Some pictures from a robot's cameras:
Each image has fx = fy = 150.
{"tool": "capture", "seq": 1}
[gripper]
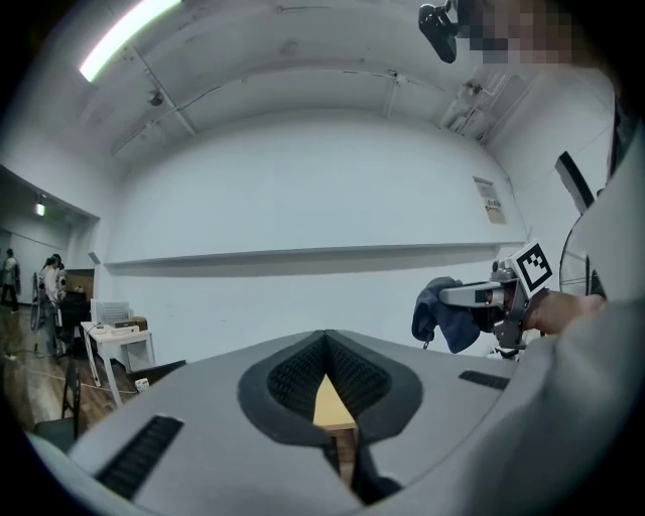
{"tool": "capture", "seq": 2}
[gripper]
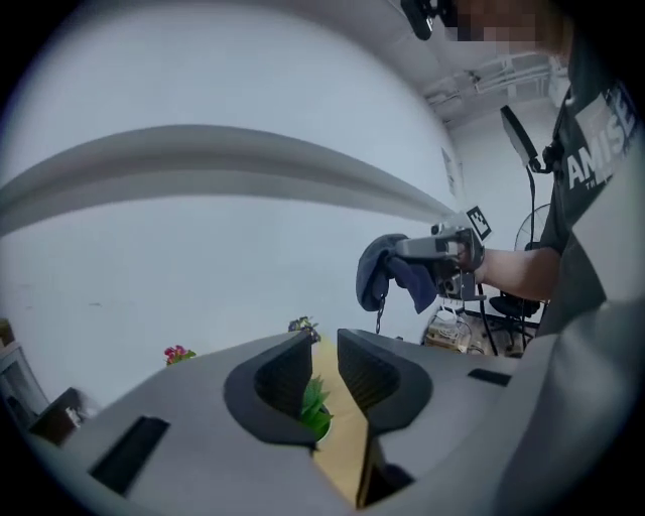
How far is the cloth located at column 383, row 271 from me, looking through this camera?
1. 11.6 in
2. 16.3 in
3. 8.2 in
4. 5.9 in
3.
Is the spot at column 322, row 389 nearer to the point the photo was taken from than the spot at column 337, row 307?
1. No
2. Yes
2.
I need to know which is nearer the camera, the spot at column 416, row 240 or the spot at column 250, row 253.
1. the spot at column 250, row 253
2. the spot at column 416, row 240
2.
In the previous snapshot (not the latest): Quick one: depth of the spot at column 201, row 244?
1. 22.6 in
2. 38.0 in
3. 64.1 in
2.
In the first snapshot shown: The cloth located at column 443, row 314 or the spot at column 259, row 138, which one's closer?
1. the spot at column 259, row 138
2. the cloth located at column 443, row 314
2.
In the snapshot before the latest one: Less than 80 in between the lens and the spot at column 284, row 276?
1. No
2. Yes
2.
